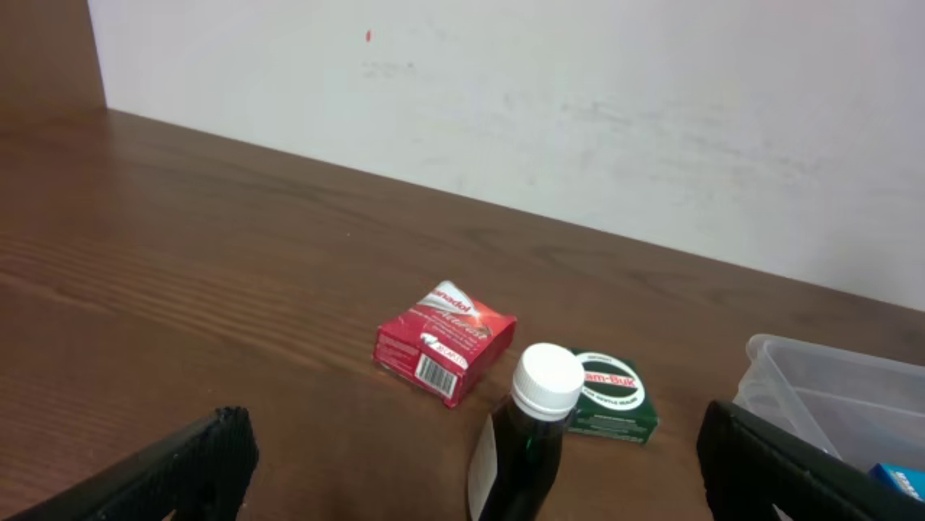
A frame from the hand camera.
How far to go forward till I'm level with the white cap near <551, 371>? about 9.2 centimeters
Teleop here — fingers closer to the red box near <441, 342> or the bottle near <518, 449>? the bottle
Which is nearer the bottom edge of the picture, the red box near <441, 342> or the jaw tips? the jaw tips
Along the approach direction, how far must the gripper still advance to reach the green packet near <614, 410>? about 16.9 centimeters
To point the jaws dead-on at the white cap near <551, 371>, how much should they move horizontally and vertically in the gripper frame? 3.7 centimeters right, then 6.0 centimeters down
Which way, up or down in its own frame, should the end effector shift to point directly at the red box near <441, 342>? down
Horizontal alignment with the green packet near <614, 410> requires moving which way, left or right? right
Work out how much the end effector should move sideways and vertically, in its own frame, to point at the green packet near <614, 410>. 10.0 centimeters right, then 15.6 centimeters down
